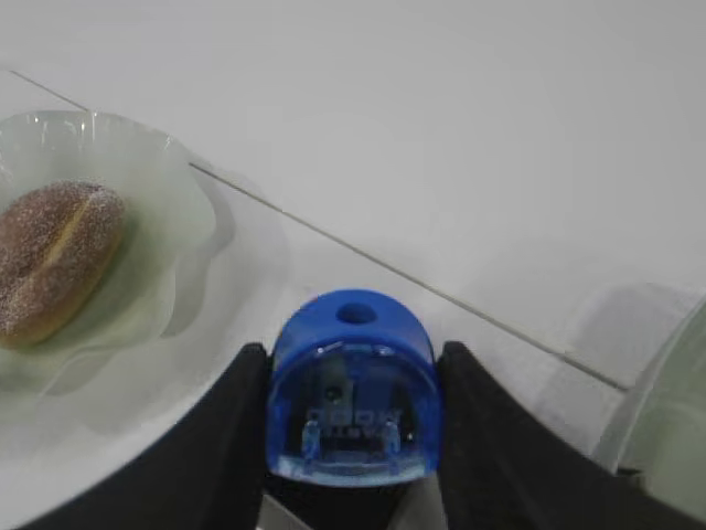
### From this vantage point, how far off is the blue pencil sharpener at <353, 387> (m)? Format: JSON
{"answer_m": 0.104}

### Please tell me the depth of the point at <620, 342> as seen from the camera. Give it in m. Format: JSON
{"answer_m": 0.347}

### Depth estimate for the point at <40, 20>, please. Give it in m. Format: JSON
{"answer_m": 0.561}

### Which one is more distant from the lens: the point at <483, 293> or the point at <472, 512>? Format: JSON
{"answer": "point at <483, 293>"}

